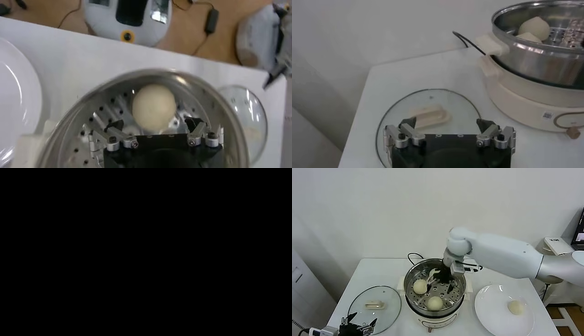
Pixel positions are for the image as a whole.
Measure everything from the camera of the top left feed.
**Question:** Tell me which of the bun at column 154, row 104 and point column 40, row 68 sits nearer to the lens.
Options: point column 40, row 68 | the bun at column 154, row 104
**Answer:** the bun at column 154, row 104

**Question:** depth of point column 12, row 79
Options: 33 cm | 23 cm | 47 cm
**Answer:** 33 cm

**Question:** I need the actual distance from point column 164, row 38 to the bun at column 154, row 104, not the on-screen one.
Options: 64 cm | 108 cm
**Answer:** 108 cm

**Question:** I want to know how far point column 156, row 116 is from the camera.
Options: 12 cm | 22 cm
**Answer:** 22 cm

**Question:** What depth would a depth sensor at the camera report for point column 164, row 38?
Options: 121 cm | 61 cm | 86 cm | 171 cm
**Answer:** 121 cm

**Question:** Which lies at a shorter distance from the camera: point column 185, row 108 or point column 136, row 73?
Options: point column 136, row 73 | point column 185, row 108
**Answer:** point column 136, row 73

